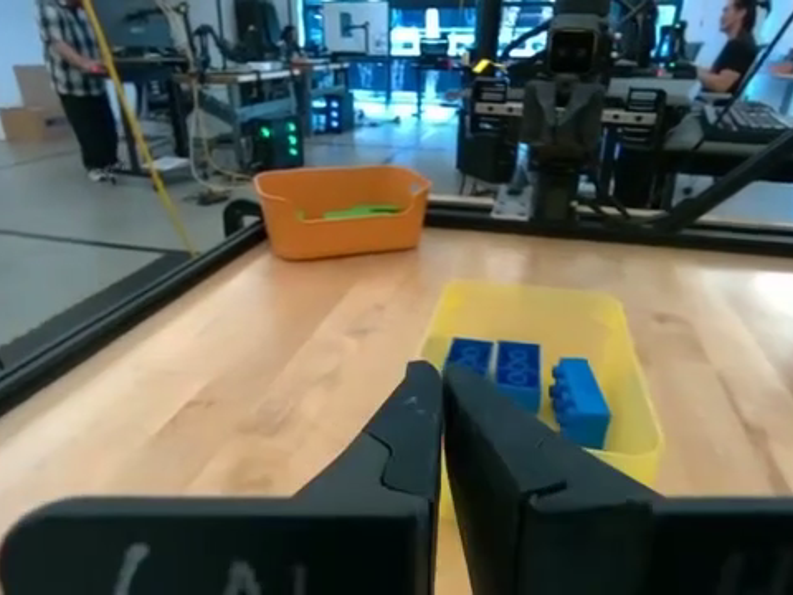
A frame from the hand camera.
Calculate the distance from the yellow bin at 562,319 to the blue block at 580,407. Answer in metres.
0.099 m

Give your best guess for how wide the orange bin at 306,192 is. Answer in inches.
7.4 in

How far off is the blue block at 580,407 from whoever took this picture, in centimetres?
32.0 cm

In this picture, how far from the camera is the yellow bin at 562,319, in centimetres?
40.4 cm

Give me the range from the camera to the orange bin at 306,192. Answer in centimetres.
70.4 cm

